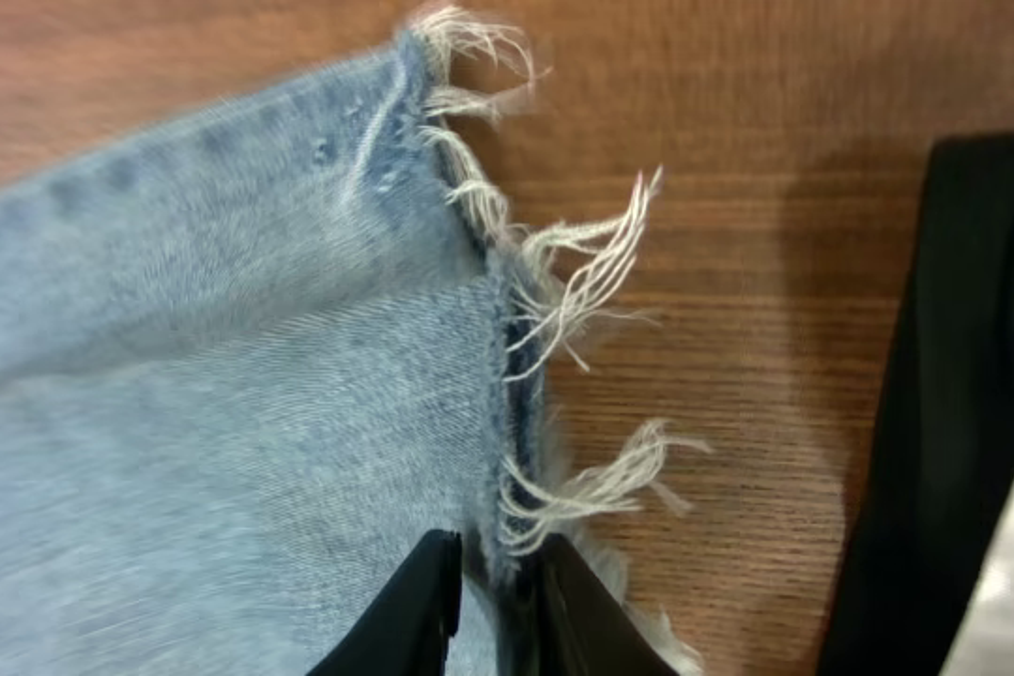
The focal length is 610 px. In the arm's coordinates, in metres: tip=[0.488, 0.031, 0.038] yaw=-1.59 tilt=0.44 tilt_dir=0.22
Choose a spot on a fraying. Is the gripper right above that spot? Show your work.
Fraying: pixel (598, 491)
Where the gripper would land: (513, 497)
Offset right in the image ≈ 0.018 m
Offset up in the image ≈ 0.000 m
Image right, in the arm's axes = (cos(yaw), sin(yaw)) = (cos(-1.59), sin(-1.59)) = (-0.019, -1.000)
Image up, in the arm's axes = (-sin(yaw), cos(yaw)) = (1.000, -0.019)
Move = offset right * image right + offset up * image up = 0.018 * (-0.019, -1.000) + 0.000 * (1.000, -0.019) = (0.000, -0.018) m
New position = tip + move = (0.488, 0.031) + (0.000, -0.018) = (0.488, 0.013) m
Distance to move = sqrt(0.000^2 + (-0.018)^2) = 0.018 m
Lined up (within 0.02 m)? 0.018 < 0.02, so yes
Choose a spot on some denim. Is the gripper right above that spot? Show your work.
Denim: pixel (209, 404)
Where the gripper would land: (513, 497)
Offset right in the image ≈ -0.074 m
Offset up in the image ≈ 0.018 m
Image right, in the arm's axes = (cos(yaw), sin(yaw)) = (cos(-1.59), sin(-1.59)) = (-0.019, -1.000)
Image up, in the arm's axes = (-sin(yaw), cos(yaw)) = (1.000, -0.019)
Move = offset right * image right + offset up * image up = -0.074 * (-0.019, -1.000) + 0.018 * (1.000, -0.019) = (0.019, 0.074) m
New position = tip + move = (0.488, 0.031) + (0.019, 0.074) = (0.507, 0.105) m
Distance to move = sqrt(0.019^2 + 0.074^2) = 0.076 m
Lined up (within 0.02 m)? 0.076 >= 0.02, so no
